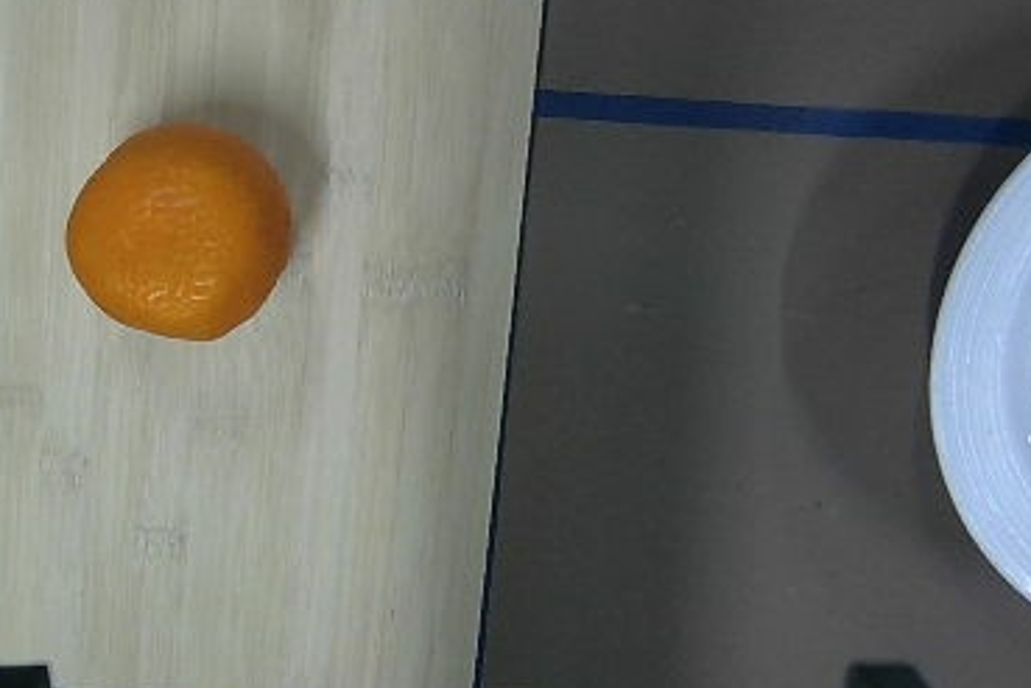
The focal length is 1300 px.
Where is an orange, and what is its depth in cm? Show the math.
Location: (177, 236)
Edges: (121, 323), (242, 141)
Apparent span = √((242 - 121)² + (323 - 141)²) = 219 px
Physical span ≈ 7.0 cm
Depth = focal length × physical span / apparent span = 1300 × 7.0 / 219 = 41.6 cm
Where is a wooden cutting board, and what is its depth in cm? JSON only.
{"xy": [247, 516], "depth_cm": 48.5}
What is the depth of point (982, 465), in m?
0.46
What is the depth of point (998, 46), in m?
0.47
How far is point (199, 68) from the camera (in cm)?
45.9
